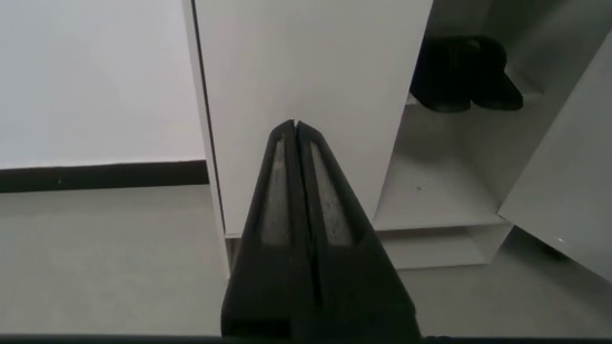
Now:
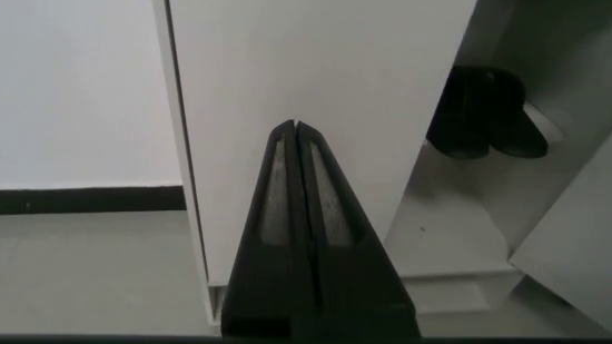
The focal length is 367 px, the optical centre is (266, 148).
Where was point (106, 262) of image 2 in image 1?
[132, 229]
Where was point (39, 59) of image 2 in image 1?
[71, 44]
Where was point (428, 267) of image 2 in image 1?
[424, 220]
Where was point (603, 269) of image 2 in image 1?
[577, 209]
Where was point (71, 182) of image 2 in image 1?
[98, 158]
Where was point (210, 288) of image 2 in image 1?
[227, 241]
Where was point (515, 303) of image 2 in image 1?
[508, 254]
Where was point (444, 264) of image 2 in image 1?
[438, 217]
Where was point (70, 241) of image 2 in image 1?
[99, 212]
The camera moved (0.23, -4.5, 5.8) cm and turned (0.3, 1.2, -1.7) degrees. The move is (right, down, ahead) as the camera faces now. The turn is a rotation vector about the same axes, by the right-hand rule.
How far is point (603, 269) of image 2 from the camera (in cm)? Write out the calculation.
In image 1: (577, 209)
Lens distortion: small
With the camera's turn undone = (577, 209) rotated by (-0.3, -1.2, 1.7) degrees = (562, 219)
Shift in y = 219 - 269 = -50 px
Pixels from centre = 219 - 148 = 71 px
Depth = (focal length * move down - pixels from centre * move ahead) / shift = (367 * (-4.5) - 71 * 5.8) / (-50) = (-1651.5 - 411.8) / (-50) = -2063.3 / (-50) = 41.3 cm
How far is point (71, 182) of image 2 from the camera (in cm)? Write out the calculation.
In image 1: (98, 158)
Lens distortion: small
With the camera's turn undone = (98, 158) rotated by (-0.3, -1.2, 1.7) degrees = (88, 155)
Shift in y = 155 - 182 = -27 px
Pixels from centre = 155 - 148 = 7 px
Depth = (focal length * move down - pixels from centre * move ahead) / shift = (367 * (-4.5) - 7 * 5.8) / (-27) = (-1651.5 - 40.6) / (-27) = -1692.1 / (-27) = 62.7 cm
